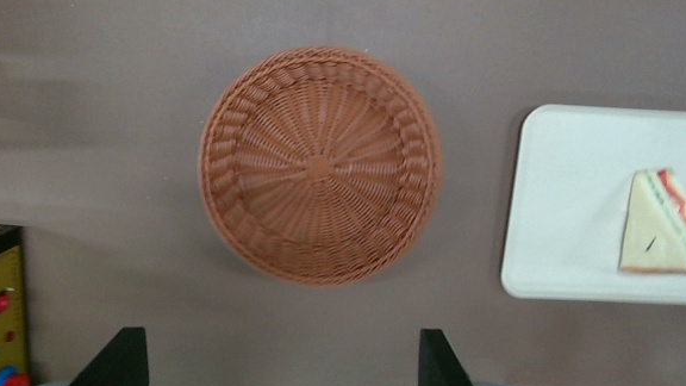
the basket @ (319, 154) lateral side relative to the gripper:
right
the basket along-axis offset from the fingertips:
0.44m
Up or down in image to aim the gripper at the basket:
up
